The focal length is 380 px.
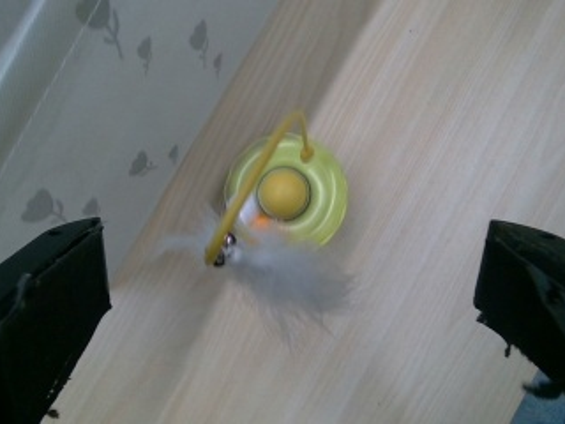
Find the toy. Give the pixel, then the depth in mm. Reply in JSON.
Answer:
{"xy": [286, 189], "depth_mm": 274}

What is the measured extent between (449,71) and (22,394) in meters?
0.350

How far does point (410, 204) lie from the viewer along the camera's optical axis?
0.313 metres

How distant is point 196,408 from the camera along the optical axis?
30.6cm

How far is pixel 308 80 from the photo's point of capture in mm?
327

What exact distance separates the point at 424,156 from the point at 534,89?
0.101 meters

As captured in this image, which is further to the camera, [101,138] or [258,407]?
[258,407]

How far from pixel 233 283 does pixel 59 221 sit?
0.148 m

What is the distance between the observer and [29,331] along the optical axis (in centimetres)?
6.1

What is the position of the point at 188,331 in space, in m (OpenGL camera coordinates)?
(-0.079, -0.099, -0.312)

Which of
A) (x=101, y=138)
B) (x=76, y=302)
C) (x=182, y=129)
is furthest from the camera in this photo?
(x=182, y=129)

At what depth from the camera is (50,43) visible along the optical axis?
14.4 cm

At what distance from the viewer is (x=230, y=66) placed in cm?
30.8

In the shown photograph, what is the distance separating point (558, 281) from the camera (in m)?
0.071

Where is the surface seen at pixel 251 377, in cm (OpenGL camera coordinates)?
(-2.5, -13.3, -30.7)

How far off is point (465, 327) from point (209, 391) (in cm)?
20.7

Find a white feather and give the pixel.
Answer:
[297,280]

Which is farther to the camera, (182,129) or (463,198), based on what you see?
(463,198)

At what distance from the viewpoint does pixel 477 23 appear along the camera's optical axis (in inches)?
12.86
